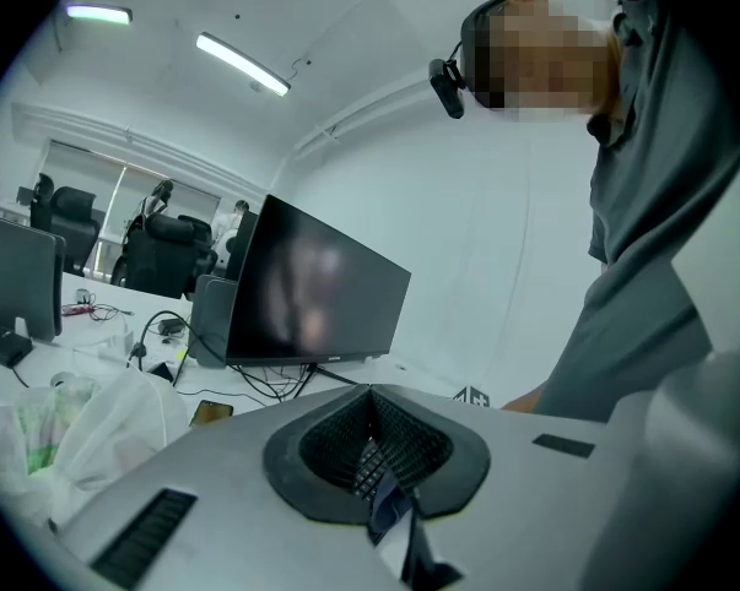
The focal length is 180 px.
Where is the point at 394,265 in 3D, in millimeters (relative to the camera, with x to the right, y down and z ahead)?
(91, -111, 672)

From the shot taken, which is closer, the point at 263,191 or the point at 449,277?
the point at 449,277

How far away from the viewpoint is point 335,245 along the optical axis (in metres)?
0.464

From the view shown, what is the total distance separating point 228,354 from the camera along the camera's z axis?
31.9cm

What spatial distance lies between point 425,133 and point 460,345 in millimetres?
1843

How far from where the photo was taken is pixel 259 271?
1.113 feet

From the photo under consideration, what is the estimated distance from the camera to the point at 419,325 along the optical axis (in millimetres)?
1084

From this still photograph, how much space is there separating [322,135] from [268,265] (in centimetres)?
279.7

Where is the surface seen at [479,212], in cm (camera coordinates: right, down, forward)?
(66.5, -50.2, 98.0)

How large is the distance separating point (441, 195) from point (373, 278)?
988mm

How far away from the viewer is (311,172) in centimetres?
268.5

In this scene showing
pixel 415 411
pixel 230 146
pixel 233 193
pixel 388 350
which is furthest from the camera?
pixel 233 193

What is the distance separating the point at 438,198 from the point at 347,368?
1227 mm

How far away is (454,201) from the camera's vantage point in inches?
43.12

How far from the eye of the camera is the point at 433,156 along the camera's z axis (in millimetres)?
1266

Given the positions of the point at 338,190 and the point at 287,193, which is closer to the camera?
the point at 338,190

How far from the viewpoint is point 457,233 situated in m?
1.050

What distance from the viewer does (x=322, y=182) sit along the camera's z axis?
91.91 inches

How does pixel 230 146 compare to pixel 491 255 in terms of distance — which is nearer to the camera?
pixel 491 255

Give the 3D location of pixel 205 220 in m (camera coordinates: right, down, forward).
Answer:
(-2.778, -1.285, 2.362)

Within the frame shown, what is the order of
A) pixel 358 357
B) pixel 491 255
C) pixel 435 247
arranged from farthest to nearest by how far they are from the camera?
pixel 435 247 → pixel 491 255 → pixel 358 357

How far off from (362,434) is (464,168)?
1.551m

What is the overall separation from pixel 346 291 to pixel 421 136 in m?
1.798
